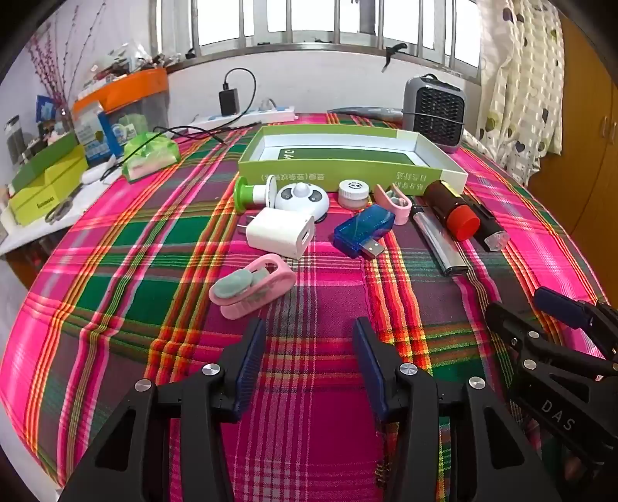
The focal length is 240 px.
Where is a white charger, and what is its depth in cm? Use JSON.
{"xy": [282, 232], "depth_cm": 15.3}
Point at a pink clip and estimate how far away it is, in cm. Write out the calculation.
Location: (282, 279)
Opposite edges: (221, 307), (287, 265)
Size in the image = sqrt((287 - 221)^2 + (307 - 265)^2) = 78 px
Physical size: about 4.3 cm
Distance = focal length * physical size / size in the image = 240 * 4.3 / 78 = 13.2 cm
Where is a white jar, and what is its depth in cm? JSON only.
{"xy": [352, 190], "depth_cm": 19.2}
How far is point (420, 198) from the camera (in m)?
0.223
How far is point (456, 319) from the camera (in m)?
0.125
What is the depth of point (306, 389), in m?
0.103
